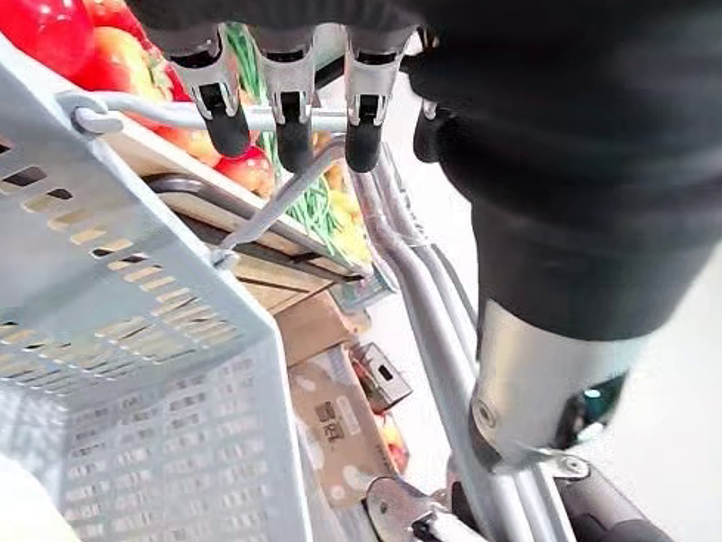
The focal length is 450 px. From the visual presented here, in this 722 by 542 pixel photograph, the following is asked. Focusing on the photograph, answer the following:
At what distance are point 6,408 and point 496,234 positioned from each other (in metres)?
0.388

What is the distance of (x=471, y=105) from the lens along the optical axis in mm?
68

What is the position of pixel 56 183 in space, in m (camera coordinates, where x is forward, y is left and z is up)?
(0.178, 0.126, 0.036)

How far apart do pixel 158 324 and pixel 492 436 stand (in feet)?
0.805

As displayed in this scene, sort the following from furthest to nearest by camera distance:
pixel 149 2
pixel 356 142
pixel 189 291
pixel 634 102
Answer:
pixel 189 291 → pixel 356 142 → pixel 149 2 → pixel 634 102

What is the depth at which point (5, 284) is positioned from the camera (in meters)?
0.227

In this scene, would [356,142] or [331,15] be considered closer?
[331,15]

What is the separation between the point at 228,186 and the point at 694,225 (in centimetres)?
44.2

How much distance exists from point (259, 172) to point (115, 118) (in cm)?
34.1

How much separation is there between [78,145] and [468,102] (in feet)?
0.520

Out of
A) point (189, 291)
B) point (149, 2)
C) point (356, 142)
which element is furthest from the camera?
point (189, 291)

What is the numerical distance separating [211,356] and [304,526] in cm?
14.6

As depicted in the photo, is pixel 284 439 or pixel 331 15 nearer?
pixel 331 15

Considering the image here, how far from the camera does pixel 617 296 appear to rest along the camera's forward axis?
0.074 metres

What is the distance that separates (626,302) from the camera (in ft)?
0.244

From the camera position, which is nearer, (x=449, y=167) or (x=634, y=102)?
(x=634, y=102)

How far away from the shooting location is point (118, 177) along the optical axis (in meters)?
0.184

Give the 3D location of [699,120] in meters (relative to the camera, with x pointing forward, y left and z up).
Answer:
(0.056, -0.041, 0.018)

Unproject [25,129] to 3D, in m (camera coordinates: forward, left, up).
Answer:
(0.152, 0.118, 0.050)

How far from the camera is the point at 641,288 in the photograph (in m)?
0.073

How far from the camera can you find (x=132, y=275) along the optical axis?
249 millimetres

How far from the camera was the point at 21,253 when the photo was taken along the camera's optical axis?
210mm

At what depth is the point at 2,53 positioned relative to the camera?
13.2cm
